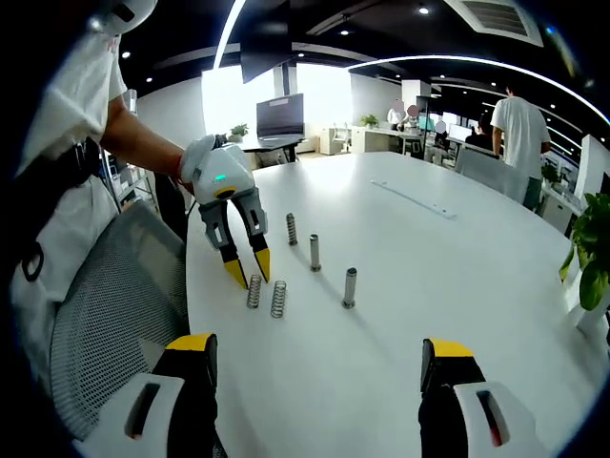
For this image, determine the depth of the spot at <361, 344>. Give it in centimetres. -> Approx. 19.9 centimetres
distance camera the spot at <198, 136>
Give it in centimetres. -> Approx. 312.6 centimetres
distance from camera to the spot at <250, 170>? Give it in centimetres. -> Approx. 21.7 centimetres
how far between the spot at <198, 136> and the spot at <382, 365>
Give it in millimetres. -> Approx. 4409 millimetres
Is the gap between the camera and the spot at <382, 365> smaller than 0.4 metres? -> Yes
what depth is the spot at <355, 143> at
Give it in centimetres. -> Approx. 389.4 centimetres
